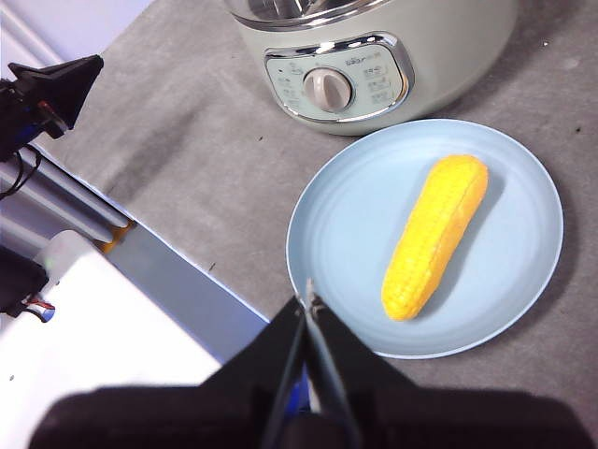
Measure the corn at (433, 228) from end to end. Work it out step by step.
Physical size ~ 13.0 cm
Edge pixels: (389, 317), (470, 156)
Apparent size = sqrt((470 - 389)**2 + (317 - 156)**2) = 180 px
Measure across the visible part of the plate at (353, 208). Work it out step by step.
Physical size ~ 19.5 cm
Edge pixels: (332, 159), (527, 308)
Apparent size = sqrt((527 - 332)**2 + (308 - 159)**2) = 245 px
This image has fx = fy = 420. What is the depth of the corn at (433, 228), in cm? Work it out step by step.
Depth = focal length * physical size / apparent size = 420 * 13.0 / 180 = 30.3 cm
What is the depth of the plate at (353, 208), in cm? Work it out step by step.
Depth = focal length * physical size / apparent size = 420 * 19.5 / 245 = 33.4 cm
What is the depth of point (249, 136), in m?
0.479
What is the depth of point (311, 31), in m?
0.305
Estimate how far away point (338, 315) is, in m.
0.314
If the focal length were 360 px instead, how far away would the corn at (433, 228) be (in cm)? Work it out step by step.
Depth = focal length * physical size / apparent size = 360 * 13.0 / 180 = 26.0 cm
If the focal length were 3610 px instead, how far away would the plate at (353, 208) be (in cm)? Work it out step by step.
Depth = focal length * physical size / apparent size = 3610 * 19.5 / 245 = 287.3 cm
